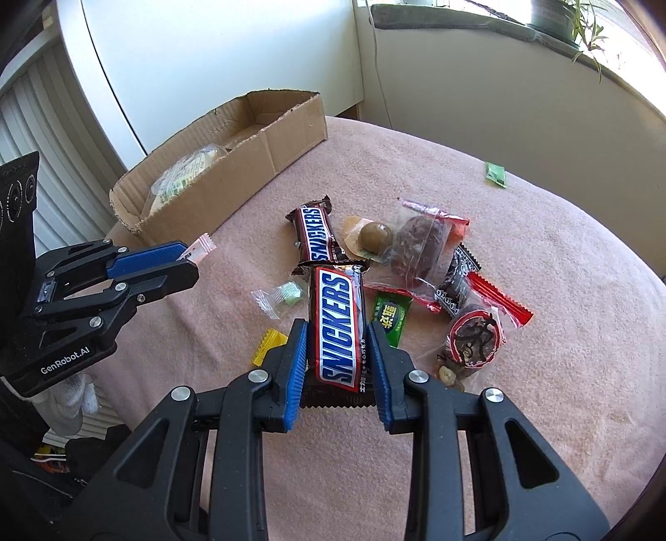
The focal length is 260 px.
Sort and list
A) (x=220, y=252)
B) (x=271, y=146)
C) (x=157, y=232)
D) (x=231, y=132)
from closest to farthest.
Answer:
(x=157, y=232), (x=220, y=252), (x=271, y=146), (x=231, y=132)

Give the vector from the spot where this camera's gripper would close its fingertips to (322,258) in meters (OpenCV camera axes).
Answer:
(-0.009, -0.040, 0.050)

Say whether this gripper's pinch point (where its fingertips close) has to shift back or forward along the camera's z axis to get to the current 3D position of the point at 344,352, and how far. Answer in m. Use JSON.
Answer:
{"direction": "back", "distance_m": 0.026}

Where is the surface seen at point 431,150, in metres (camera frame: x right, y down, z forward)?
(0.112, -0.129, 0.261)

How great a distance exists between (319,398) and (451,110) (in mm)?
686

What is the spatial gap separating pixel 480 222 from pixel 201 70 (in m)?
0.465

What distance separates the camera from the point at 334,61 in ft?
1.675

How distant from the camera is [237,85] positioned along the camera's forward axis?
1.215ft

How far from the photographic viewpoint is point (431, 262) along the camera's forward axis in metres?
0.153

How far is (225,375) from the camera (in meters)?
0.150

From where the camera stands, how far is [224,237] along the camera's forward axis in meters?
0.224

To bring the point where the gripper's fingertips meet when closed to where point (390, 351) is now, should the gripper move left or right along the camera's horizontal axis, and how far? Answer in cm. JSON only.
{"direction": "right", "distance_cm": 2.0}

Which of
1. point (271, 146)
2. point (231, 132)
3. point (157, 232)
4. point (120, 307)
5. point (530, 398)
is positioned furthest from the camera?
point (231, 132)

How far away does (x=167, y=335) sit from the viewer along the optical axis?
0.171 m

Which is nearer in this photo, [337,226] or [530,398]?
[530,398]

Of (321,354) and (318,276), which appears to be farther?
(318,276)

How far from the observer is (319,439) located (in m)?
0.122

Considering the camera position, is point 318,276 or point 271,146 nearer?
point 318,276

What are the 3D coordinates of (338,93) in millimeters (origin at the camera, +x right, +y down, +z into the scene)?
(12, -461, 591)

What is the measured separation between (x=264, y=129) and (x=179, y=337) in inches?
7.86

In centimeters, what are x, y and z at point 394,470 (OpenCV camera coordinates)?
(3.4, 11.6, 10.5)

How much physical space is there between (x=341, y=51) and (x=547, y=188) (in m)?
0.648

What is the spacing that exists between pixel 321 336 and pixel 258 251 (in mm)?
126

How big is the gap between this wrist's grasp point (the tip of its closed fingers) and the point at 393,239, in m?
0.073

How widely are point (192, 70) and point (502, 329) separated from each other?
51.5 cm

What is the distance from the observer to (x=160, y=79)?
0.250 meters

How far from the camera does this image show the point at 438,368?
0.131m
